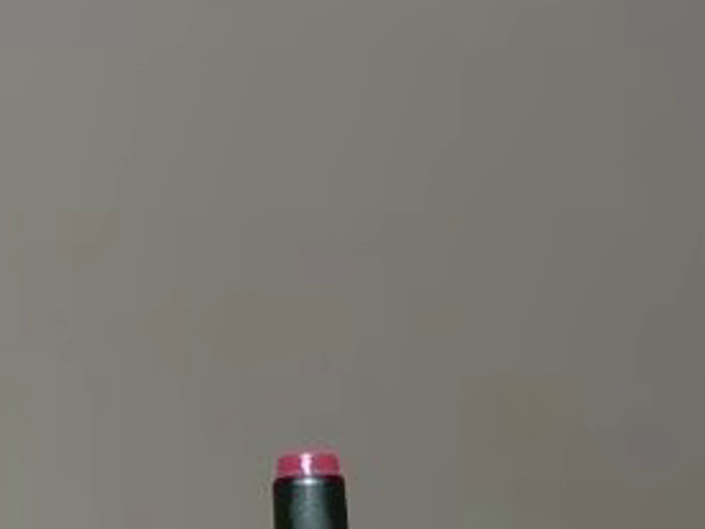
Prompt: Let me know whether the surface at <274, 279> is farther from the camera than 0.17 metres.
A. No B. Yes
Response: B

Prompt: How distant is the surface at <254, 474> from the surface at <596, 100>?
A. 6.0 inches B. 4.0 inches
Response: A

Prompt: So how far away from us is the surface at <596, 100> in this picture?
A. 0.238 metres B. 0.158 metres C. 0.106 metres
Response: A

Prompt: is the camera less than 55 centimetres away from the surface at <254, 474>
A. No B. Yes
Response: B

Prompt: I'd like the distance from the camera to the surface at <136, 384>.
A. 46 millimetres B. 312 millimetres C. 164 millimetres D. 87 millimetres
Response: B

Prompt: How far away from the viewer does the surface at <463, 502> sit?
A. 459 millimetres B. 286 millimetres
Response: B

